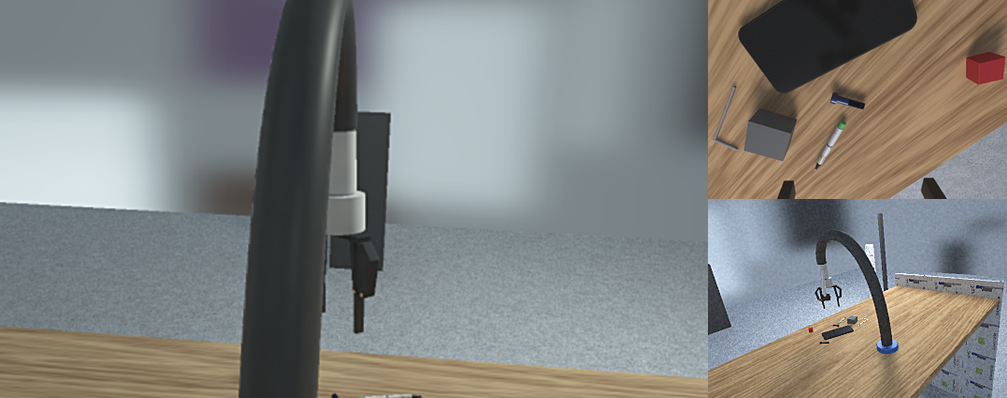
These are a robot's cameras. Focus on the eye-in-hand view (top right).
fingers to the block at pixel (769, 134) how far 124 mm in a straight line.
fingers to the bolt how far 102 mm in a straight line.
